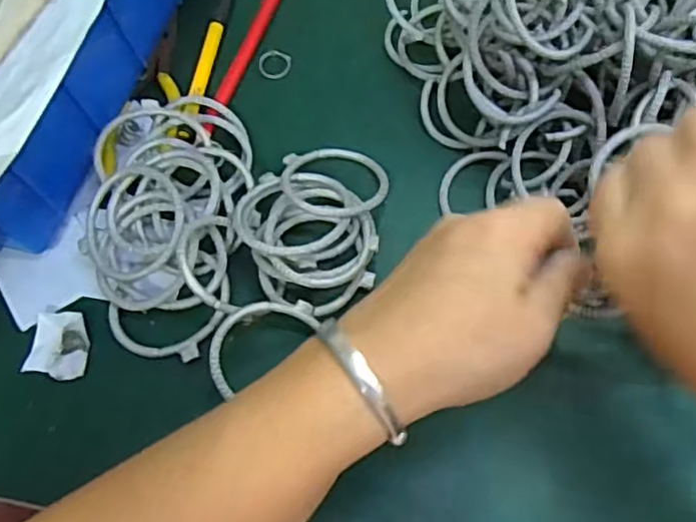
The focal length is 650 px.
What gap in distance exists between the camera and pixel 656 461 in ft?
1.021

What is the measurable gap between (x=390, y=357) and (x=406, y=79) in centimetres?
24.8

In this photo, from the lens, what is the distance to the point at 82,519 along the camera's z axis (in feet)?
0.755

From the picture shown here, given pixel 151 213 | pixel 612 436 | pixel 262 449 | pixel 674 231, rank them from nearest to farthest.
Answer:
pixel 674 231 → pixel 262 449 → pixel 612 436 → pixel 151 213

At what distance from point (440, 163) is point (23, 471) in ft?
0.924

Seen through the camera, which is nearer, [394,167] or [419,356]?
[419,356]

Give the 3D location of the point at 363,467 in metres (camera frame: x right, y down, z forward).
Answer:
(0.008, 0.099, 0.317)

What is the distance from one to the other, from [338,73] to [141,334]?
0.205 meters

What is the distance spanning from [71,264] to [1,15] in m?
0.136

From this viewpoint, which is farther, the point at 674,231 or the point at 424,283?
the point at 424,283

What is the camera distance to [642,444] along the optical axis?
31.4cm

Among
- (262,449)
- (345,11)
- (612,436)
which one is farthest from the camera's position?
(345,11)

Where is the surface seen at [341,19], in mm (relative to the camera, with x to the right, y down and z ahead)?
(-3, -165, 436)

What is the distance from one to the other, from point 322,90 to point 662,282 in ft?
0.897

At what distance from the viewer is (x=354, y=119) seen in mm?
415

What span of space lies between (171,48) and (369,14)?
133 mm

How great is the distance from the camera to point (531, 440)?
0.319 meters

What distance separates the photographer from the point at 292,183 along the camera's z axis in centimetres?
36.3

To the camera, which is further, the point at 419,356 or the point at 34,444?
the point at 34,444

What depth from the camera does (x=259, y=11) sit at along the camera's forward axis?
438mm

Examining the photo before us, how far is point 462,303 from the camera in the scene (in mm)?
228

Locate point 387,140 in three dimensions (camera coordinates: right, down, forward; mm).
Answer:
(26, -76, 407)

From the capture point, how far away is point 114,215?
14.29 inches
